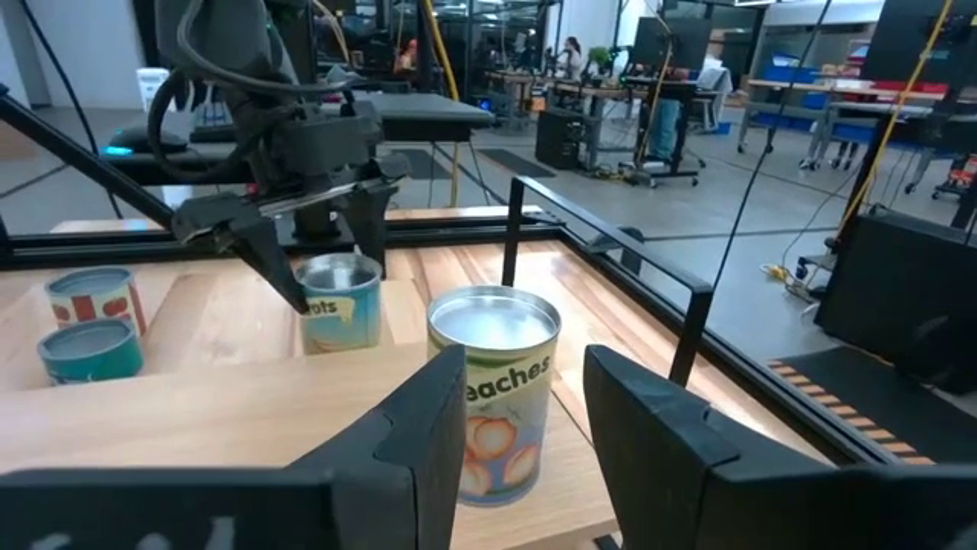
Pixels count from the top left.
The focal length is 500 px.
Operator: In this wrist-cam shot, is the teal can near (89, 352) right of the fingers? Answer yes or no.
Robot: No.
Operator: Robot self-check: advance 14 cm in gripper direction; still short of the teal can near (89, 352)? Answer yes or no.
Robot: Yes.
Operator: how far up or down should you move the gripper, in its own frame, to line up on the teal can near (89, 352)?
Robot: Down: 14.0 cm.
